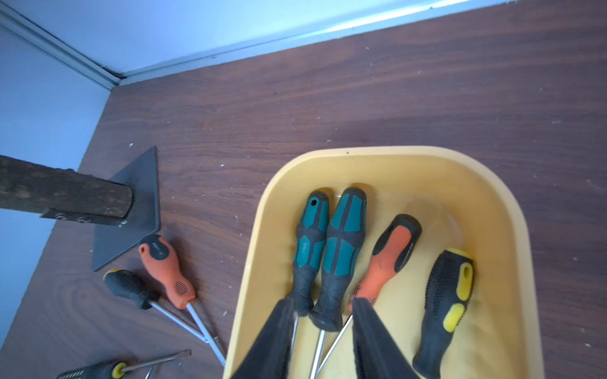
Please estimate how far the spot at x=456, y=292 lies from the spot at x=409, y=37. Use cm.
Around 24.8 centimeters
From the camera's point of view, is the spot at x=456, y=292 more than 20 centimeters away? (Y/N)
N
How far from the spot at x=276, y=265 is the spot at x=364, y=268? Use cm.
Around 7.6 centimeters
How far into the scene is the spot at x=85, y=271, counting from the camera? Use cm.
Around 33.8 centimeters
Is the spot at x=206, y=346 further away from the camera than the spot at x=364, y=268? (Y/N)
Y
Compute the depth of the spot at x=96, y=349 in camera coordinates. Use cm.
Around 28.1 centimeters
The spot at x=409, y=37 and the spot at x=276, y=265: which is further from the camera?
The spot at x=409, y=37
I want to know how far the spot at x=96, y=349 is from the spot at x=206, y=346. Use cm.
Around 18.9 centimeters
